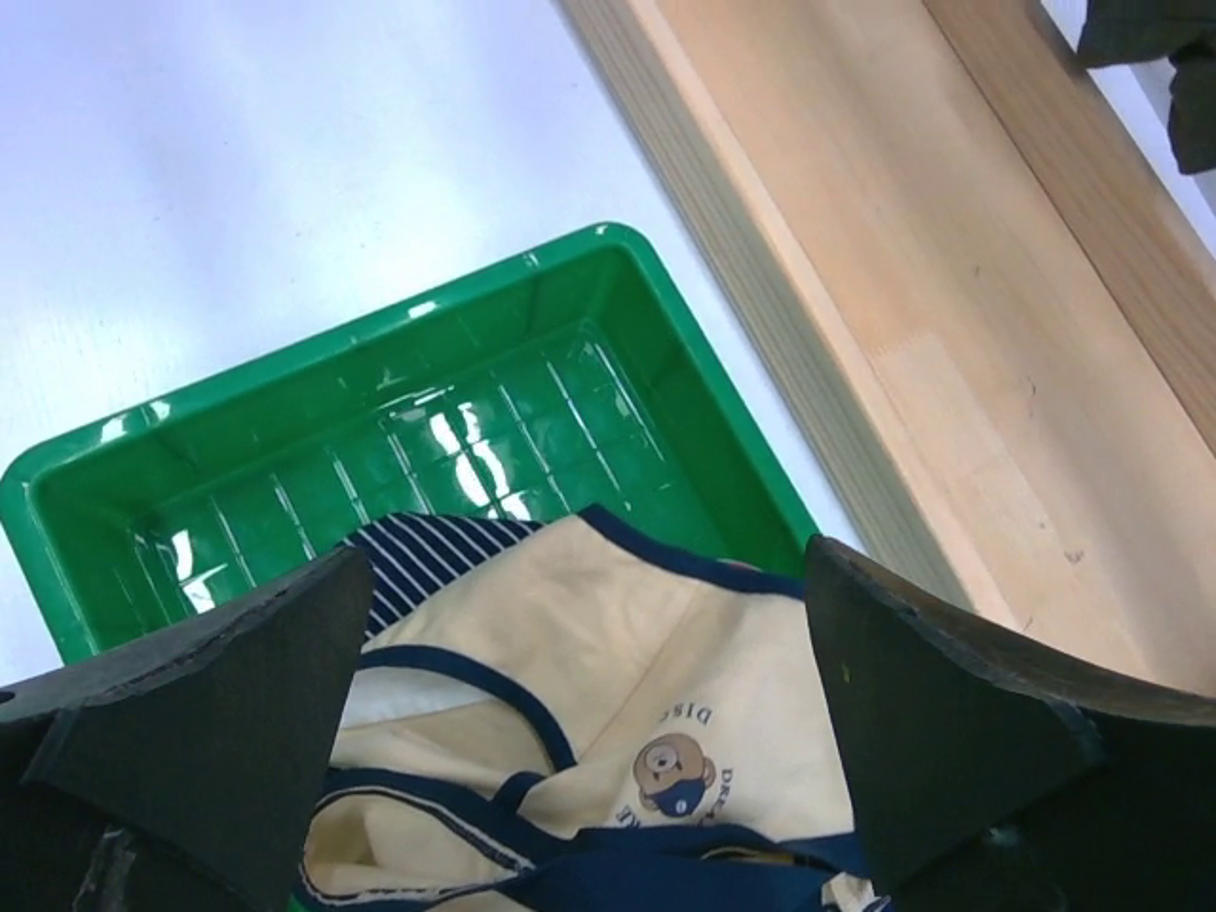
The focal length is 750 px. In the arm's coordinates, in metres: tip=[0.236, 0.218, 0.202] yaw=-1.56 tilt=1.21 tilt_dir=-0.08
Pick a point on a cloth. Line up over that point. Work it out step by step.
Cloth: pixel (639, 760)
Where the gripper would land: (525, 620)
Offset right in the picture ≈ 0.030 m
Offset up in the picture ≈ -0.041 m
Picture right, in the arm's axes = (cos(yaw), sin(yaw)) = (cos(-1.56), sin(-1.56)) = (0.011, -1.000)
Picture up, in the arm's axes = (-sin(yaw), cos(yaw)) = (1.000, 0.011)
Move = offset right × picture right + offset up × picture up = 0.030 × (0.011, -1.000) + (-0.041) × (1.000, 0.011) = (-0.041, -0.030) m
Target = tip + move = (0.236, 0.218) + (-0.041, -0.030) = (0.195, 0.188) m
Distance to move = √((-0.041)² + (-0.030)²) = 0.051 m
Lined up before the move (within 0.02 m)? 0.051 ≥ 0.02, so no
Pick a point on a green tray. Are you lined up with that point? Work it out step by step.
Green tray: pixel (542, 388)
Where the gripper would land: (525, 620)
Offset right in the picture ≈ 0.012 m
Offset up in the picture ≈ 0.113 m
Picture right, in the arm's axes = (cos(yaw), sin(yaw)) = (cos(-1.56), sin(-1.56)) = (0.011, -1.000)
Picture up, in the arm's axes = (-sin(yaw), cos(yaw)) = (1.000, 0.011)
Move = offset right × picture right + offset up × picture up = 0.012 × (0.011, -1.000) + 0.113 × (1.000, 0.011) = (0.113, -0.011) m
Target = tip + move = (0.236, 0.218) + (0.113, -0.011) = (0.349, 0.207) m
Distance to move = √(0.113² + (-0.011)²) = 0.114 m
Lined up (within 0.02 m)? 0.114 ≥ 0.02, so no
